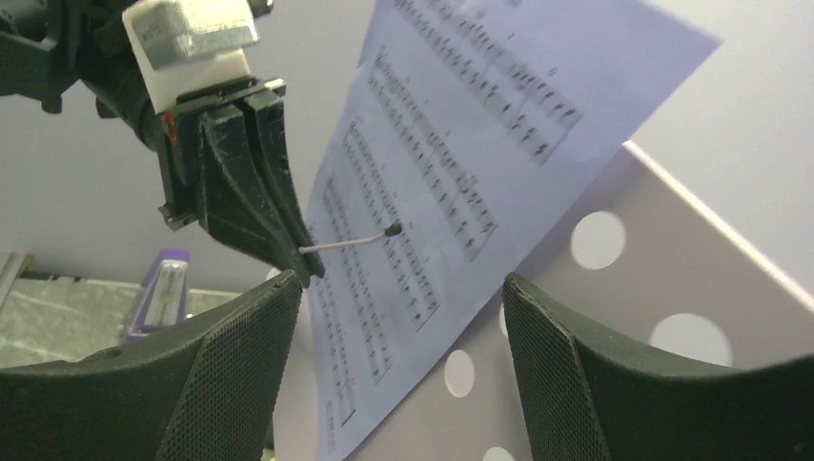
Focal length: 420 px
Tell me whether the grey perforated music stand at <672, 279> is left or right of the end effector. Right.
